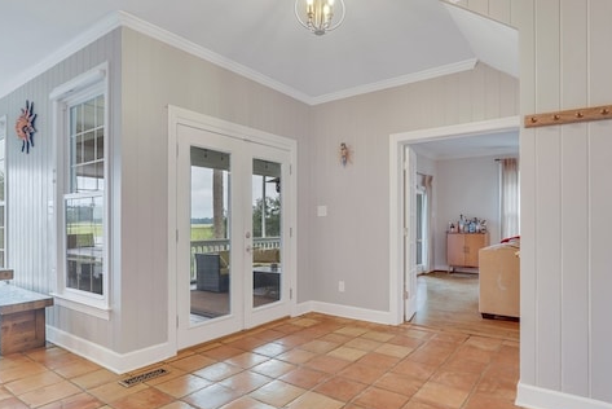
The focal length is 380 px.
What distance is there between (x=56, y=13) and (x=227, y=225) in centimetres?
210

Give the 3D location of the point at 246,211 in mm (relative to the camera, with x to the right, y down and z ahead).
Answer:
(-613, 81, 3899)

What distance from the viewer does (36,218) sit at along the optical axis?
3.81 metres

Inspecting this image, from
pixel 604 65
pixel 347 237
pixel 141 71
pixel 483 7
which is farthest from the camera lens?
pixel 347 237

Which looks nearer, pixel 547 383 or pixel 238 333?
pixel 547 383

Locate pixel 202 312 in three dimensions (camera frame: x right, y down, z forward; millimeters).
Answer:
(-946, 994, 3412)

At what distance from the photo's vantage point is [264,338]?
11.7 ft

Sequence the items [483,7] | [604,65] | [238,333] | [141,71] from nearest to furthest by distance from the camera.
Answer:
1. [604,65]
2. [483,7]
3. [141,71]
4. [238,333]

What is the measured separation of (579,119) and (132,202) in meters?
3.00

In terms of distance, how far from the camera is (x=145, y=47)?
3.04m

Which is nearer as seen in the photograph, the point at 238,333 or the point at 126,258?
the point at 126,258

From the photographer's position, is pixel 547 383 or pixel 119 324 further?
pixel 119 324

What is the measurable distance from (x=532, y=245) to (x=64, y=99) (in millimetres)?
3964

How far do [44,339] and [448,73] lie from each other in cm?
453

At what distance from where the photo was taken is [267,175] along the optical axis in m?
4.18

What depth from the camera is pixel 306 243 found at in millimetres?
4606

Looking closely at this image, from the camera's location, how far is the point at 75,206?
11.1 ft

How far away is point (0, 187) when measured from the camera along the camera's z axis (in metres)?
4.75

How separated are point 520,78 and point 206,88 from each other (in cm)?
254

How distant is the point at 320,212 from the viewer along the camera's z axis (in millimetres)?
4604

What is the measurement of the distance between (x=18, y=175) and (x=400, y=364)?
4347mm

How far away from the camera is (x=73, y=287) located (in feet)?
11.0

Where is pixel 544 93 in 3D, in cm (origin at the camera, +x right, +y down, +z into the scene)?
(143, -66, 227)
